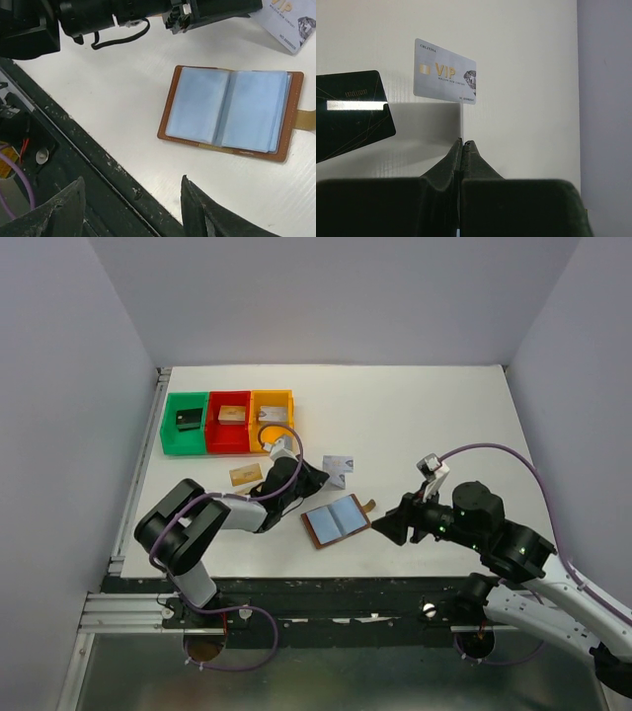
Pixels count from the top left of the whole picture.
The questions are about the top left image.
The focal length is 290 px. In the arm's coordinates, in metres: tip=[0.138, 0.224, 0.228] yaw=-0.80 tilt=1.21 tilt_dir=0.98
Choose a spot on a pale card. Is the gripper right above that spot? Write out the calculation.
Pale card: pixel (283, 4)
Going straight down, the gripper lands at: (232, 212)
Gap right in the image ≈ 0.089 m
Gap up in the image ≈ 0.221 m
Image right, in the arm's axes = (cos(yaw), sin(yaw)) = (cos(-0.80), sin(-0.80)) = (0.697, -0.717)
Image up, in the arm's axes = (-sin(yaw), cos(yaw)) = (0.717, 0.697)
Move = gap right × image right + gap up × image up = 0.089 × (0.697, -0.717) + 0.221 × (0.717, 0.697) = (0.220, 0.090) m
Goal = tip + move = (0.138, 0.224) + (0.220, 0.090) = (0.358, 0.314) m
Length of the move = √(0.220² + 0.090²) = 0.238 m
Lined up (within 0.02 m)? 0.238 ≥ 0.02, so no
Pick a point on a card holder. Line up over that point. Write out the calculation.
Card holder: pixel (230, 112)
Going straight down, the gripper lands at: (232, 212)
Gap right in the image ≈ 0.013 m
Gap up in the image ≈ 0.114 m
Image right, in the arm's axes = (cos(yaw), sin(yaw)) = (cos(-0.80), sin(-0.80)) = (0.697, -0.717)
Image up, in the arm's axes = (-sin(yaw), cos(yaw)) = (0.717, 0.697)
Move = gap right × image right + gap up × image up = 0.013 × (0.697, -0.717) + 0.114 × (0.717, 0.697) = (0.091, 0.070) m
Goal = tip + move = (0.138, 0.224) + (0.091, 0.070) = (0.229, 0.294) m
Length of the move = √(0.091² + 0.070²) = 0.115 m
Already lined up (within 0.02 m)? 0.115 ≥ 0.02, so no
